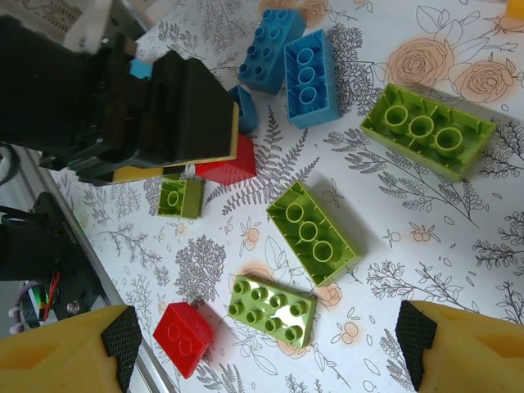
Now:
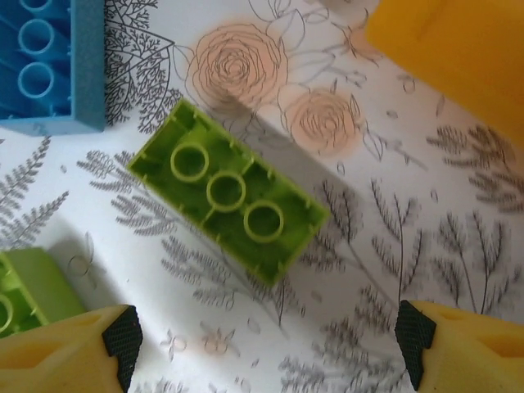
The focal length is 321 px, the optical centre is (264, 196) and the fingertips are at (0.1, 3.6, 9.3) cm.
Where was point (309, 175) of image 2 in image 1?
[478, 115]
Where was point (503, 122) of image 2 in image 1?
out of view
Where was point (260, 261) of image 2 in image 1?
[449, 163]
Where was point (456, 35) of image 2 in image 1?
out of view
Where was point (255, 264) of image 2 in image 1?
[445, 164]
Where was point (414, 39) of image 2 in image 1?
out of view
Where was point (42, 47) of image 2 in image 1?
[309, 79]
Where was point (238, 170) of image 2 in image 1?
[427, 114]
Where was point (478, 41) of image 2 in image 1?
out of view
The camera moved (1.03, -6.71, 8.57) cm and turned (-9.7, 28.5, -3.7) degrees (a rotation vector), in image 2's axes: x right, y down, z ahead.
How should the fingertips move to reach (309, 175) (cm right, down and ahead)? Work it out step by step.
Match in image 1: (478, 115)
Lens distortion: small
Without the rotation = (478, 115) rotated by (9.7, -28.5, 3.7) degrees = (304, 81)
Parallax in y = 81 - 175 = -94 px
Pixels from centre = 81 - 196 = -115 px
Depth = (focal length * move down - pixels from centre * move ahead) / parallax = (321 * (-6.71) - (-115) * 8.57) / (-94) = (-2153.91 - (-985.55)) / (-94) = -1168.36 / (-94) = 12.4 cm
Right of the camera = (x - centre x) * depth / focal length = (309 - 264) * 12.4 / 321 = 1.7 cm
Down from the camera = (y - centre y) * depth / focal length = (175 - 196) * 12.4 / 321 = -0.8 cm
From the fingertips = (right, down, depth) - fingertips = (1.7, -0.8, 12.4) - (0.1, 3.6, 9.3) = (1.6, -4.4, 3.1) cm
Between the fingers? no
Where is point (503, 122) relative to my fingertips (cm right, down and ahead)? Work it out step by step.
Match in image 1: out of view, so can't triangulate
Depth by eye ~ 9.6 cm
Right of the camera = (x - centre x) * depth / focal length = (503 - 264) * 9.6 / 321 = 7.1 cm
Down from the camera = (y - centre y) * depth / focal length = (122 - 196) * 9.6 / 321 = -2.2 cm
From the fingertips = (right, down, depth) - fingertips = (7.1, -2.2, 9.6) - (0.1, 3.6, 9.3) = (7.0, -5.8, 0.3) cm
Between the fingers? no
